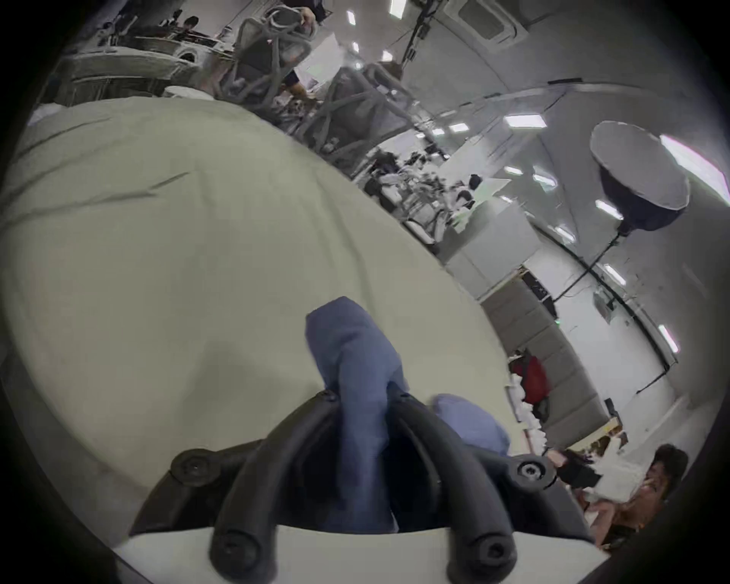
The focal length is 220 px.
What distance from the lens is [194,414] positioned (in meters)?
0.107

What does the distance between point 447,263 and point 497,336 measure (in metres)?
2.341

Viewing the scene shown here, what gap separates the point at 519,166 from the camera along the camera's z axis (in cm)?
502.9

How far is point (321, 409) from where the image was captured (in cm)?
7.7

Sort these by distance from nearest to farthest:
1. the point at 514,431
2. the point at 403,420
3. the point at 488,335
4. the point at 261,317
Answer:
1. the point at 403,420
2. the point at 261,317
3. the point at 514,431
4. the point at 488,335

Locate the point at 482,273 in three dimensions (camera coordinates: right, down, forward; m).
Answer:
(1.957, -0.316, 3.289)

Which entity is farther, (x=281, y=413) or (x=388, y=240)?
(x=388, y=240)

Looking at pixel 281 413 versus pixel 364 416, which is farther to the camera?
pixel 281 413

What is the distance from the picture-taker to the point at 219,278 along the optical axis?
0.631ft

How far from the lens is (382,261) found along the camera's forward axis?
0.554 metres

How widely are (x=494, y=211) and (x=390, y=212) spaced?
180.3 cm

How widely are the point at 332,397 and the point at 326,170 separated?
0.938 m

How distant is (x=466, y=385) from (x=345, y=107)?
1319mm

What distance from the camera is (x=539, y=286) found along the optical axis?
3.459 m

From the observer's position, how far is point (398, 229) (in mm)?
1011

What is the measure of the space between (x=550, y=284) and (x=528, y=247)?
3905 mm

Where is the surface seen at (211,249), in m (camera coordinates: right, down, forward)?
(-0.175, -0.050, 0.203)

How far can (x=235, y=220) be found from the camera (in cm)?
25.6

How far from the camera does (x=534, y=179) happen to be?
5170 mm

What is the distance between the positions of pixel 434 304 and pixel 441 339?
0.510 feet

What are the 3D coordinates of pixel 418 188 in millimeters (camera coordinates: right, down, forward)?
(953, -1895, 3546)

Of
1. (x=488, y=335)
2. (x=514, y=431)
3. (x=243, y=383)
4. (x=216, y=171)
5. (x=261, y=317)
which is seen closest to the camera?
(x=243, y=383)

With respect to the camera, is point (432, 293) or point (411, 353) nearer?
point (411, 353)
